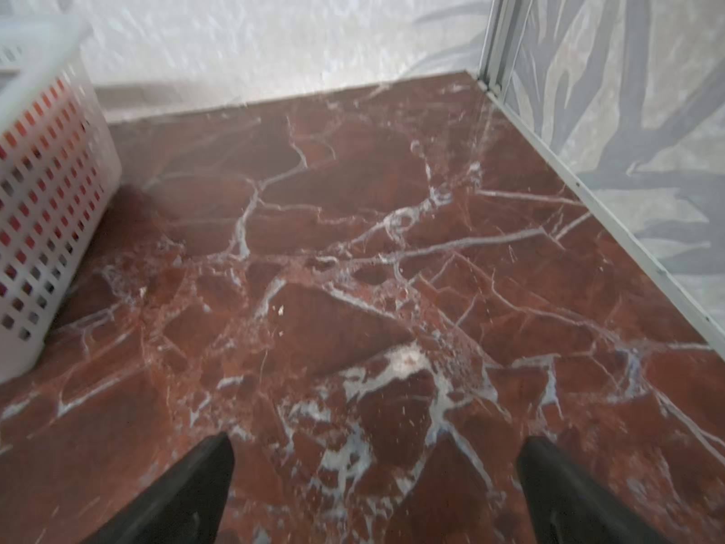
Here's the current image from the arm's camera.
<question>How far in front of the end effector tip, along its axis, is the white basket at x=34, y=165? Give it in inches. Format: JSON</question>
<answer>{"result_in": 4.8}</answer>
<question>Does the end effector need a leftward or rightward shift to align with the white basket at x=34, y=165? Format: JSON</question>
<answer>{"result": "left"}</answer>
